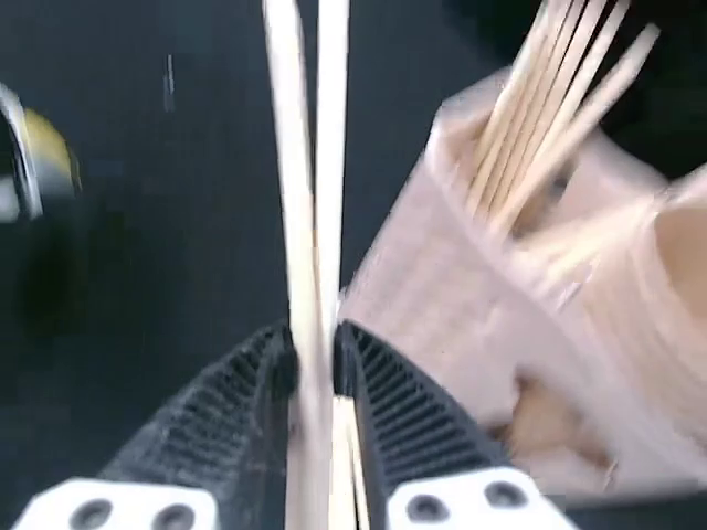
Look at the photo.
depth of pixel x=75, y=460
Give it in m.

0.246 metres

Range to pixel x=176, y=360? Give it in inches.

10.9 inches

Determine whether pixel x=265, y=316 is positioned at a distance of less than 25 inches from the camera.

yes

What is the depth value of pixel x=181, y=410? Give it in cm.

9.5 centimetres

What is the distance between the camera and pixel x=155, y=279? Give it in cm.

29.2 centimetres

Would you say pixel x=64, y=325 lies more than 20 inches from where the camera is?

no

